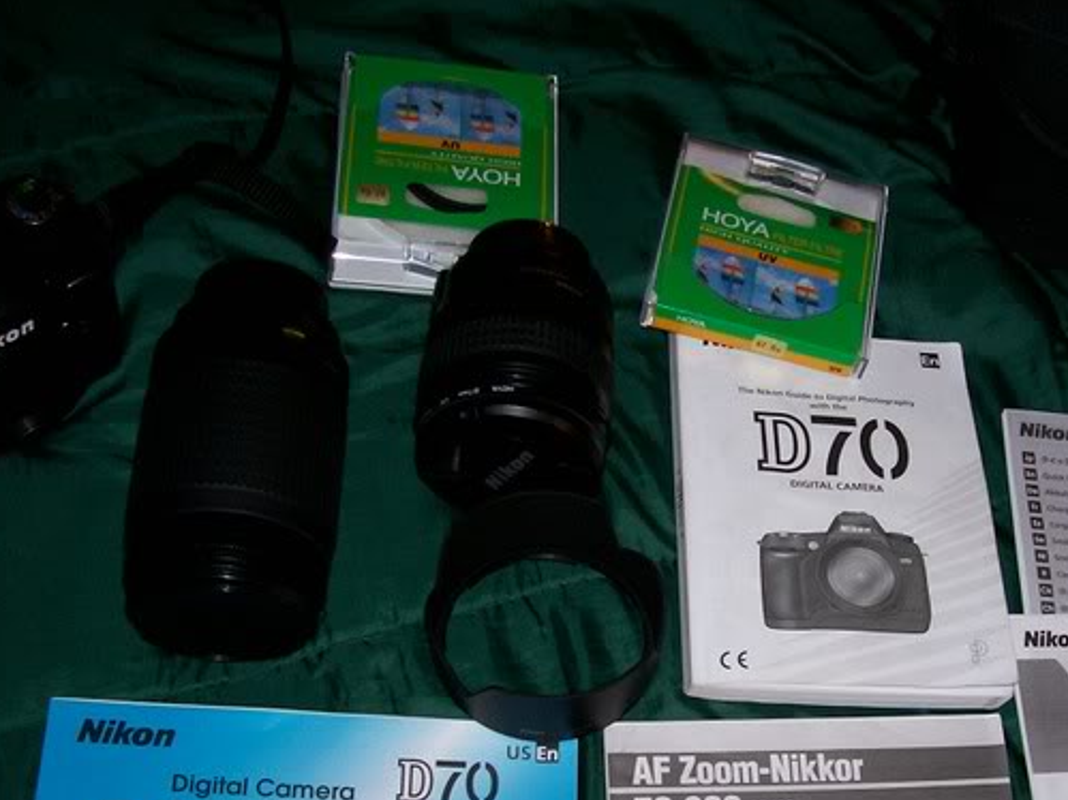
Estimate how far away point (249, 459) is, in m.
0.598
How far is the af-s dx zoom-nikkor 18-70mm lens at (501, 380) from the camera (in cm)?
64.4
